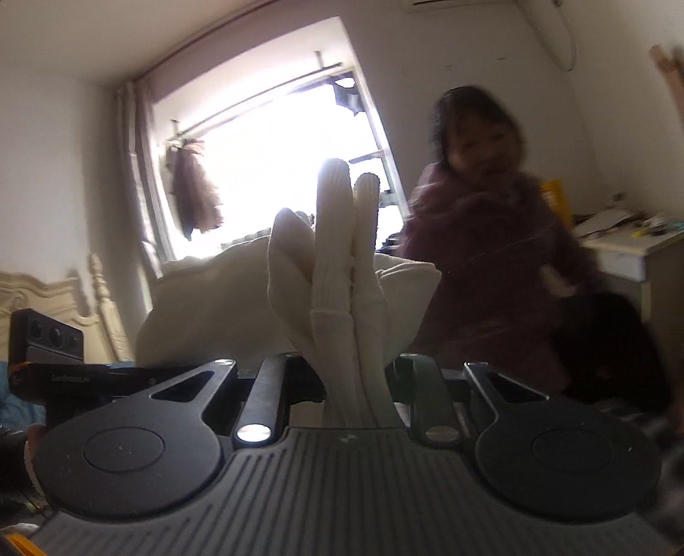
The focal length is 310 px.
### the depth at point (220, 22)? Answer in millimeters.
Looks like 1769mm.

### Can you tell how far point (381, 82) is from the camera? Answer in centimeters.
Estimated at 161.3cm.

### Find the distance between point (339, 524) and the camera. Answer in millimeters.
Close to 35mm.

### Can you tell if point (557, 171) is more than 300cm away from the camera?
nope

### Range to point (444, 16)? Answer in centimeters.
Approximately 139.9cm.

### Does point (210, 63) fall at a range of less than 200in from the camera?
yep

